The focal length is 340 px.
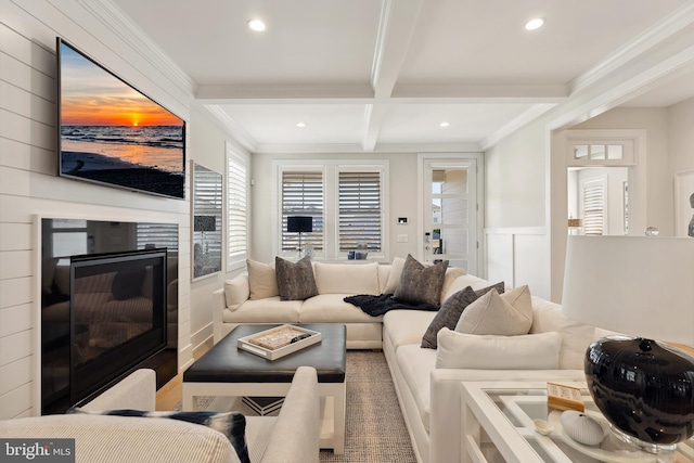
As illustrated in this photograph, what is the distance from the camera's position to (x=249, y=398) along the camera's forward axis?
2.06m

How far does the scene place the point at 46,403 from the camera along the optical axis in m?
1.64

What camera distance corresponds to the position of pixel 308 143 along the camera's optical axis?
17.7ft

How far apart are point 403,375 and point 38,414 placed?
183 cm

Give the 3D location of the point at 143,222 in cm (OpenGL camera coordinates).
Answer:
(-147, 6, -243)

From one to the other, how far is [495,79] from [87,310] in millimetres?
3588

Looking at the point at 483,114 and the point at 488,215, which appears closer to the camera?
the point at 483,114

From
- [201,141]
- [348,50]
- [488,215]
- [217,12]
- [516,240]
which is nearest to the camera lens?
[217,12]

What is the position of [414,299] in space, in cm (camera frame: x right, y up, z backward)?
(68, -68, -337)

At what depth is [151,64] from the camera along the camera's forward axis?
255cm

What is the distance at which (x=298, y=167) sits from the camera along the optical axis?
5.57 m

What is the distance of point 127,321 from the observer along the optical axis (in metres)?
2.33

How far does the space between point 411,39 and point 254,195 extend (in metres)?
3.82

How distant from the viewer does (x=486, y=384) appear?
4.53ft

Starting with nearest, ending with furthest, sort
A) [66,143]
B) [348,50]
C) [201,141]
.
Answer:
[66,143] → [348,50] → [201,141]

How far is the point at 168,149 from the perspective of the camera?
8.77ft

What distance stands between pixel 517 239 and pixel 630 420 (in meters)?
3.75

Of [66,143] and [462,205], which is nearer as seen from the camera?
[66,143]

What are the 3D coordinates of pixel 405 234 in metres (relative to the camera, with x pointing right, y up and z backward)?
(0.96, -0.05, -5.60)

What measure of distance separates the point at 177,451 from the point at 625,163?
4874 mm

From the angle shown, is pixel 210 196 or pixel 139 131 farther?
pixel 210 196

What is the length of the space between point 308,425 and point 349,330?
2.20 meters

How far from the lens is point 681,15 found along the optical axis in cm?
212
